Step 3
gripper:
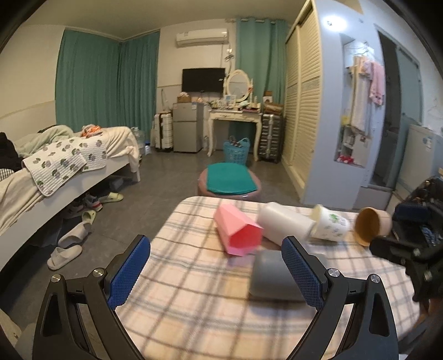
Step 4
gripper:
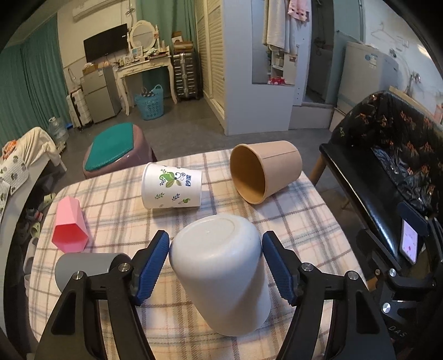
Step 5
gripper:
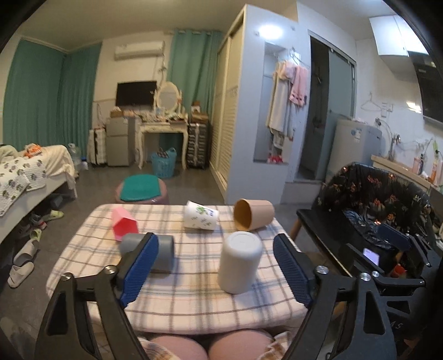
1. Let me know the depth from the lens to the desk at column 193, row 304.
Roughly 0.24 meters.
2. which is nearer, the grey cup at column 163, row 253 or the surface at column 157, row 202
The grey cup at column 163, row 253.
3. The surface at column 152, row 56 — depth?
Roughly 2.10 meters.
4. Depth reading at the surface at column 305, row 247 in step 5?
Roughly 1.13 meters.
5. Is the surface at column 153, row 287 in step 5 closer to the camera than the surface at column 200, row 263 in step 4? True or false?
False.
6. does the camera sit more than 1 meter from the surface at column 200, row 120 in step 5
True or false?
True.
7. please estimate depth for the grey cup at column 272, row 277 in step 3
Roughly 0.18 meters.
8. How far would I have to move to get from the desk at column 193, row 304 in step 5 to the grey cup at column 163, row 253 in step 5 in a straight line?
Roughly 0.10 meters.
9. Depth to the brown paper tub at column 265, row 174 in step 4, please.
Roughly 0.20 meters.
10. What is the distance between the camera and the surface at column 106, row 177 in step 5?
Roughly 2.03 meters.
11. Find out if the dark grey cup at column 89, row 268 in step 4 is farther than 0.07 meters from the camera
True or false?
True.
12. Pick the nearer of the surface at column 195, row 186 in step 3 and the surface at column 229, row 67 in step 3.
The surface at column 195, row 186 in step 3.
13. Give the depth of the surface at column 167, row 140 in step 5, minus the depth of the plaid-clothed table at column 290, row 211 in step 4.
2.36 meters.
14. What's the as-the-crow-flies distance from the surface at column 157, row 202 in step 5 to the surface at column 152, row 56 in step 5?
Roughly 2.86 meters.
